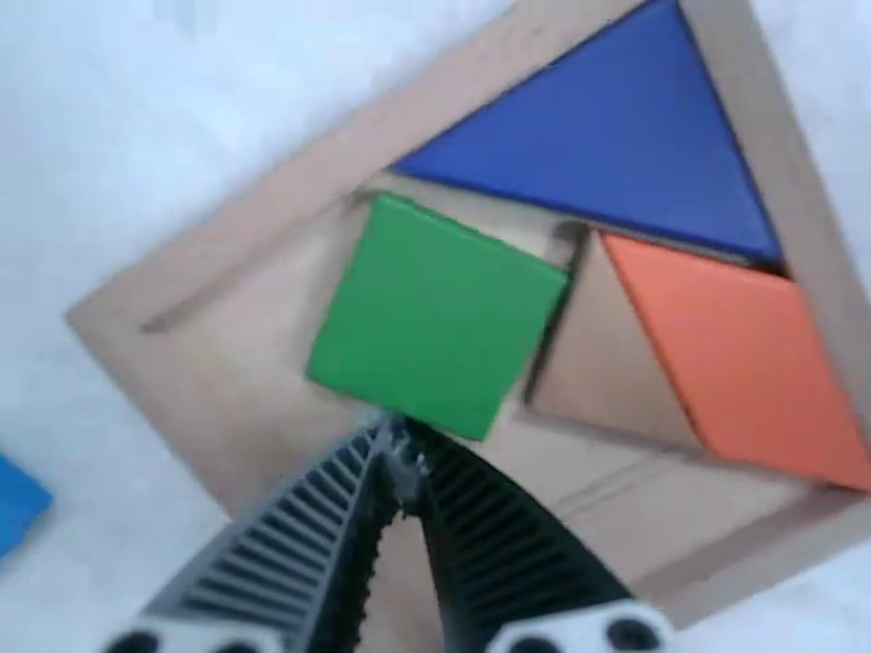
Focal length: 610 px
(1) The green square — how wide is it in reality? A rough figure will do. Write numbers in words.
Solution: four centimetres
(2) Calculate the distance from the blue triangle at (613, 135) to the green square at (436, 314). A rough figure will do. Write numbers in words.
Solution: four centimetres
(3) I'm wondering how far the orange parallelogram at (742, 361) is from the square wooden tray at (206, 260). A rough figure will do. Write numbers in words.
Solution: ten centimetres
